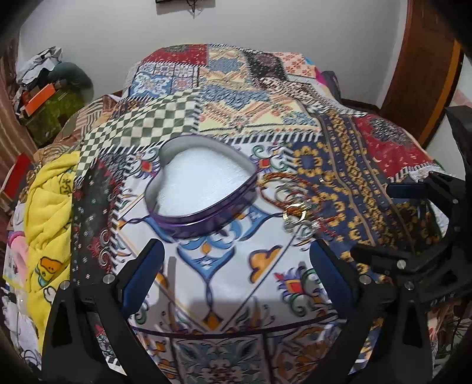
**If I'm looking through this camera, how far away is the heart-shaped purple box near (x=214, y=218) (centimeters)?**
14.5 cm

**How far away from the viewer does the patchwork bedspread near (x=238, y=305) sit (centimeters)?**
10.8 cm

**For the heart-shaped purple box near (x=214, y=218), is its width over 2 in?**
yes

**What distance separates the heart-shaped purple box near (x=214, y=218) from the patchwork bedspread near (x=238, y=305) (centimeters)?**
7.2 cm

